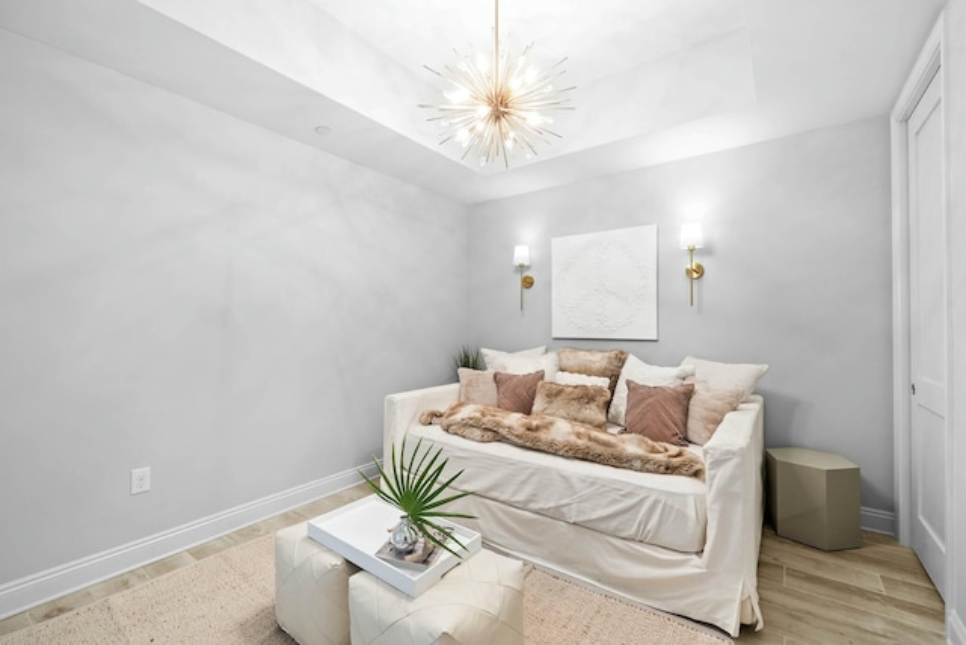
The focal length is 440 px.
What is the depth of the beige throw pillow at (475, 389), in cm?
304.1
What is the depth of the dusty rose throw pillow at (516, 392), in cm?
292.8
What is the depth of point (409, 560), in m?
1.357
